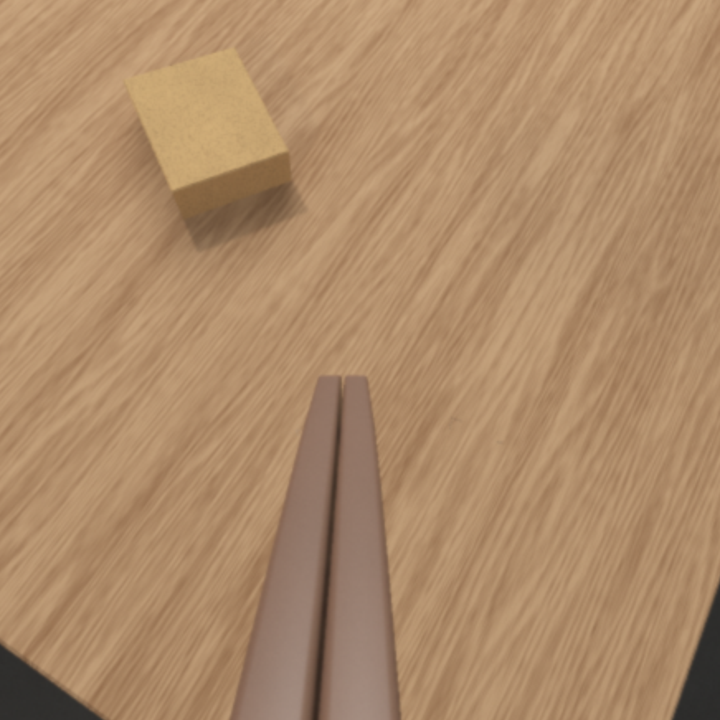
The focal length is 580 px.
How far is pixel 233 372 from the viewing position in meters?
0.271

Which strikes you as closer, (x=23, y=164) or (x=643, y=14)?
(x=23, y=164)

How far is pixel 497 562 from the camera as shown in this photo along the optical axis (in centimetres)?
25.4

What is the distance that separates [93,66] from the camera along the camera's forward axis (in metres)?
0.316

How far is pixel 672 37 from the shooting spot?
1.145 feet

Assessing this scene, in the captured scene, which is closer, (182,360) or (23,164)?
(182,360)

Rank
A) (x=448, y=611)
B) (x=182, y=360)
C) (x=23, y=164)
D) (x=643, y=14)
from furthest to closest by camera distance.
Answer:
(x=643, y=14) > (x=23, y=164) > (x=182, y=360) > (x=448, y=611)

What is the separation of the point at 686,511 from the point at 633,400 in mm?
54

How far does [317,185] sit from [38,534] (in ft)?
0.663

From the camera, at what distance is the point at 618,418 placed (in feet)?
0.903

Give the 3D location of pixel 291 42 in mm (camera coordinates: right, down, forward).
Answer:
(-40, -184, 329)

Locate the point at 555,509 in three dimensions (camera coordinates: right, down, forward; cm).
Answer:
(8.7, 6.6, 26.2)

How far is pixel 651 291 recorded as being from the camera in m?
0.296

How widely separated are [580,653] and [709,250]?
8.39 inches

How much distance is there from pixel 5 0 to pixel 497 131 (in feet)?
0.940

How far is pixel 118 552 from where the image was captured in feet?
0.811

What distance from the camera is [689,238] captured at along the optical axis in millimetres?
307
